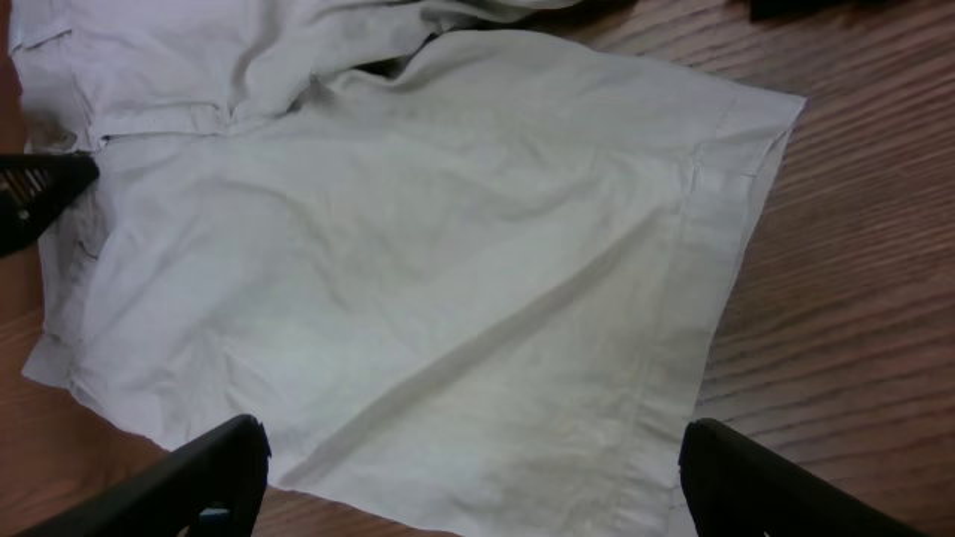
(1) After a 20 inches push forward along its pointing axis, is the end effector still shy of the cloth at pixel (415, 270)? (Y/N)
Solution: N
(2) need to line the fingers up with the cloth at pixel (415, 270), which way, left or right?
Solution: Left, I think.
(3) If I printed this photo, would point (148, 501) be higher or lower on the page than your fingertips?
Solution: Point (148, 501) is lower in the photo.
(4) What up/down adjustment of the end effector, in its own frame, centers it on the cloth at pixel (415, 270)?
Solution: Shift 2.1 inches down.
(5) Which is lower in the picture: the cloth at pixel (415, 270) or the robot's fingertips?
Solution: In the picture, the robot's fingertips appear lower than the cloth at pixel (415, 270).
